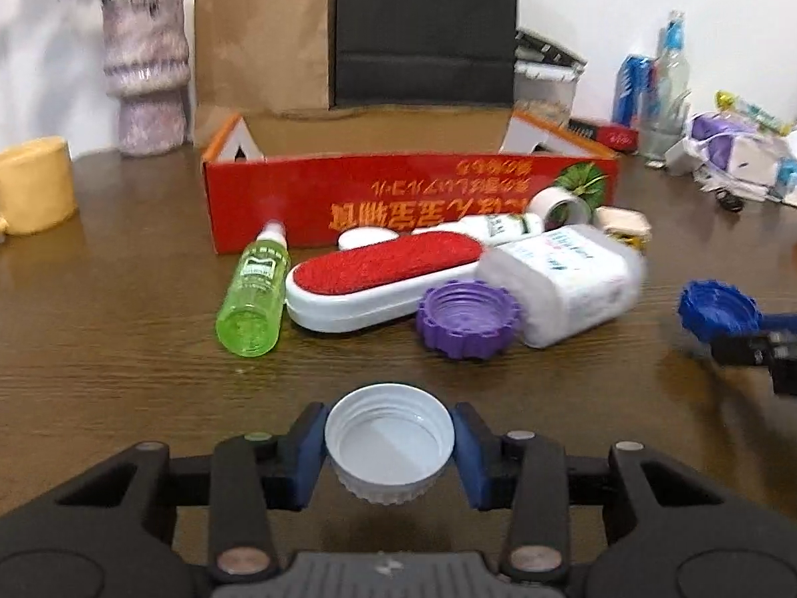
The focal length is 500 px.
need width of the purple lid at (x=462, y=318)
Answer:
5.3 cm
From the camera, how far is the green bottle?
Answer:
About 24.2 cm.
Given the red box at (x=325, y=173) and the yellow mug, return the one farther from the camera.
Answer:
The yellow mug, it's more distant.
